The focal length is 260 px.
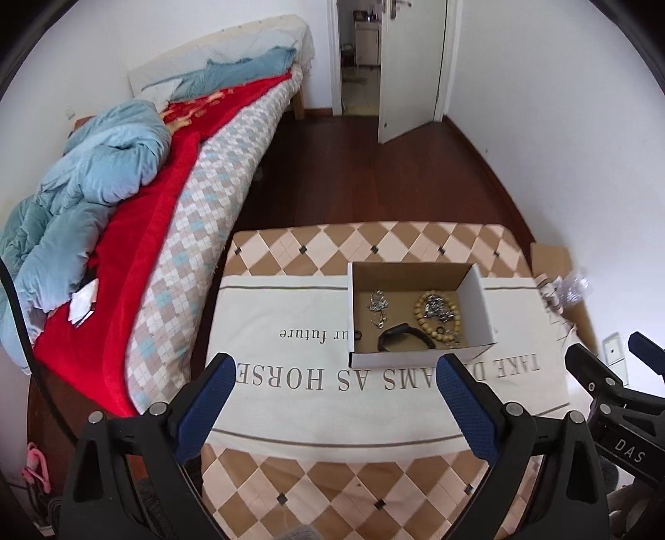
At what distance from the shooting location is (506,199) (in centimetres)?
111.2

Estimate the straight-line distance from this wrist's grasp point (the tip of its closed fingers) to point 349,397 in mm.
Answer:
206

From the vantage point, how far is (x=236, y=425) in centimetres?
28.1

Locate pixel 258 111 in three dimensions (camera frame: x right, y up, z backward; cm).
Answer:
(-29.7, 67.5, -81.5)

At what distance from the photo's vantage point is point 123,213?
1.552 feet

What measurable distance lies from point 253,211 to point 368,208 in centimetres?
54.6

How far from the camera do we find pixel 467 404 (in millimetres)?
79

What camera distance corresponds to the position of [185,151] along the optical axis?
560mm

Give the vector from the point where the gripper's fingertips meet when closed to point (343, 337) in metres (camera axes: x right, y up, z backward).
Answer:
(0.013, -0.042, -0.217)

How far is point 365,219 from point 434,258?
2.382 feet

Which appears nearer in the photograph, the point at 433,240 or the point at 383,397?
the point at 383,397

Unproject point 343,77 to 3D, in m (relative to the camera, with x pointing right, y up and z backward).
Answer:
(0.138, 2.826, -2.709)

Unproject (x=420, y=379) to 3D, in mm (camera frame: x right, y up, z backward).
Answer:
(115, -130, -309)

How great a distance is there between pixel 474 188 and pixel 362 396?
138.2 centimetres

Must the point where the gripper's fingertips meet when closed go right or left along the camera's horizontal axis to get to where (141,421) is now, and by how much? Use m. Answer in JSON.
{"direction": "left", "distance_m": 0.063}

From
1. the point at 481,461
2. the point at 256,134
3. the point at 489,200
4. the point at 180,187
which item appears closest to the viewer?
the point at 481,461

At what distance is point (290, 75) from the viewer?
1.137 metres

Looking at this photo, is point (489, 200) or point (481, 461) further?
point (489, 200)

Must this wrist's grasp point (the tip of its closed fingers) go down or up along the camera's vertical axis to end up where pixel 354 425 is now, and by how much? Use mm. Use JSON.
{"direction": "down", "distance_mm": 144}

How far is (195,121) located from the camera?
0.823m

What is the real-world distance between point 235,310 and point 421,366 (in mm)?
285

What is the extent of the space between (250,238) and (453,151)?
5.310 ft

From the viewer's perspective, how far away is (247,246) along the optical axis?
17.47 inches

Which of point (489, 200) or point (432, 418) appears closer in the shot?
point (432, 418)

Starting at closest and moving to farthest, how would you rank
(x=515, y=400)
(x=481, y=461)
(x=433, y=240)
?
(x=481, y=461), (x=515, y=400), (x=433, y=240)

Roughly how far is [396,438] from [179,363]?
1.158 feet

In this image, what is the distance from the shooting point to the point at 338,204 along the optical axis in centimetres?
115.8
